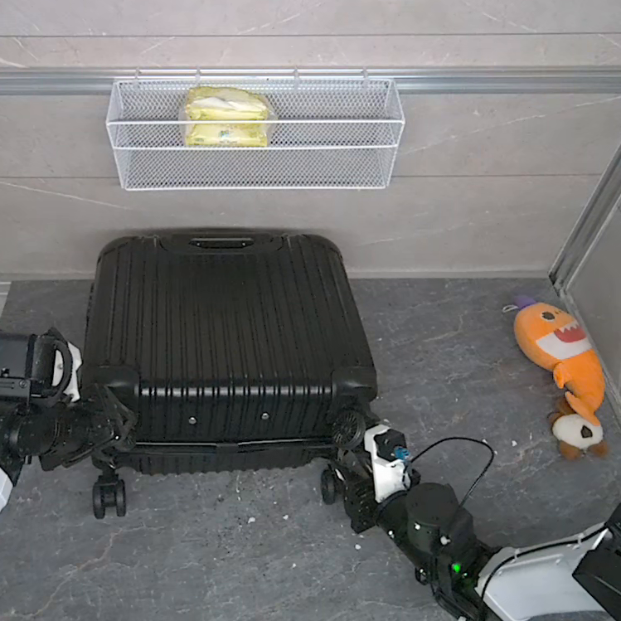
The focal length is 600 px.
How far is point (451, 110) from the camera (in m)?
0.993
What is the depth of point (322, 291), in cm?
90.4
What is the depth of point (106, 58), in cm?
91.9
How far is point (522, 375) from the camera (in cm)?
108.7
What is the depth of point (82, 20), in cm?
87.8
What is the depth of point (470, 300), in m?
1.202
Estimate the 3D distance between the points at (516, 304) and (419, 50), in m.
0.487
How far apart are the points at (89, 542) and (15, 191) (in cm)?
63.7
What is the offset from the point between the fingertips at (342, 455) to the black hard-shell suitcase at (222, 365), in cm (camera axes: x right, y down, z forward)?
-16.9, -13.5, -8.6
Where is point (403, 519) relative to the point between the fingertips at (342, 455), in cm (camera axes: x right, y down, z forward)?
5.7, 5.4, -12.1
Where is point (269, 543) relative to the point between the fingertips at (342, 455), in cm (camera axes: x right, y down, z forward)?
-10.3, 13.3, 1.7
